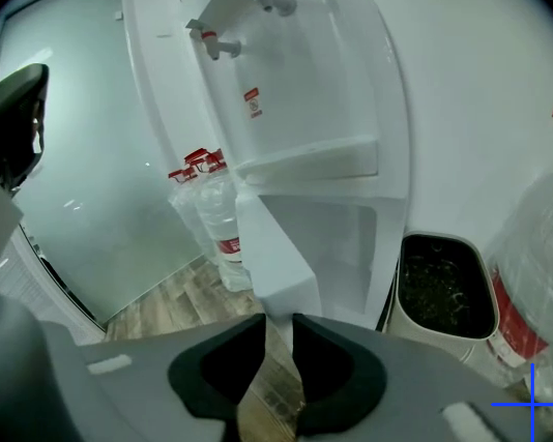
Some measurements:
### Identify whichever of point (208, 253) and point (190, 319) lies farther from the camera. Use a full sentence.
Checking point (208, 253) against point (190, 319), the farther from the camera turns out to be point (208, 253).

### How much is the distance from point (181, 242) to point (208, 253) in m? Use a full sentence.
Point (208, 253) lies at a distance from point (181, 242) of about 0.231 meters.

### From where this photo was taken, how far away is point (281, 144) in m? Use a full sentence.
The depth of point (281, 144) is 0.226 meters.

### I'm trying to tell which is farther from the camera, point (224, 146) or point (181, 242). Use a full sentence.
Between point (224, 146) and point (181, 242), the object deeper in the scene is point (181, 242).

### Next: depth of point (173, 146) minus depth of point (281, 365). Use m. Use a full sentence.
With point (281, 365) set to zero depth, point (173, 146) sits at 0.409 meters.

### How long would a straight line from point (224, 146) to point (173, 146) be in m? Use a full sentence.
The direct distance between point (224, 146) and point (173, 146) works out to 0.678 meters.

